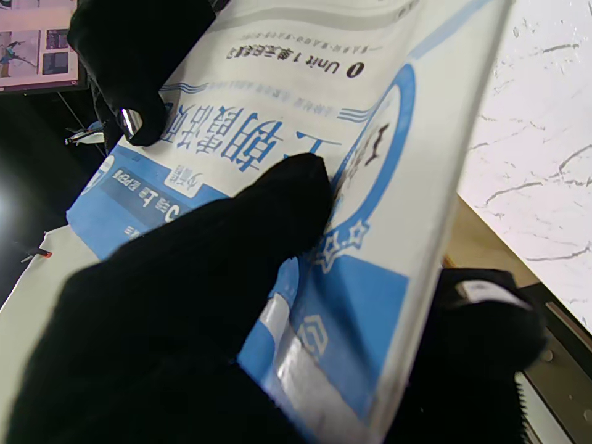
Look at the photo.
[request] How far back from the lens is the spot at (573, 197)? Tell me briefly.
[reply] The z-distance from the camera to the spot at (573, 197) is 0.292 meters.
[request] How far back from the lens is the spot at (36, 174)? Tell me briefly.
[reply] The z-distance from the camera to the spot at (36, 174) is 3.484 meters.
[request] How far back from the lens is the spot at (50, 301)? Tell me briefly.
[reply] The z-distance from the camera to the spot at (50, 301) is 0.945 meters.
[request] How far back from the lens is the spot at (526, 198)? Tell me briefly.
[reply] The z-distance from the camera to the spot at (526, 198) is 0.361 meters.
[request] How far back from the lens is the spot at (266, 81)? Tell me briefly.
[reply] The z-distance from the camera to the spot at (266, 81) is 0.150 meters.
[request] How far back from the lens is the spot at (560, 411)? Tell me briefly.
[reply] The z-distance from the camera to the spot at (560, 411) is 0.402 meters.
